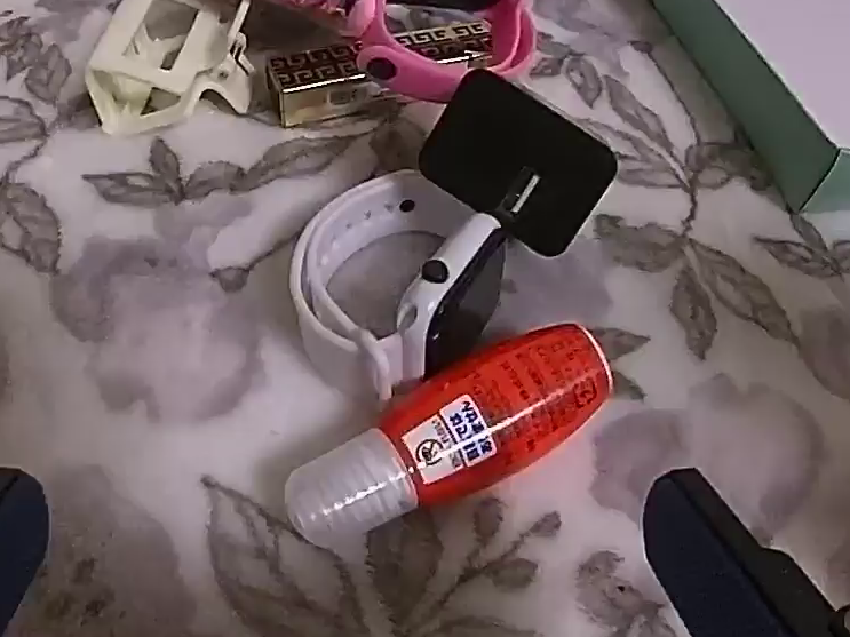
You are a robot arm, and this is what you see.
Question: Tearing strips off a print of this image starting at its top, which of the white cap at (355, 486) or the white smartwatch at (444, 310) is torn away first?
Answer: The white smartwatch

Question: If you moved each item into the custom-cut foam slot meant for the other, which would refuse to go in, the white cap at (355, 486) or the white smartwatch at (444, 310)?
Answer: The white smartwatch

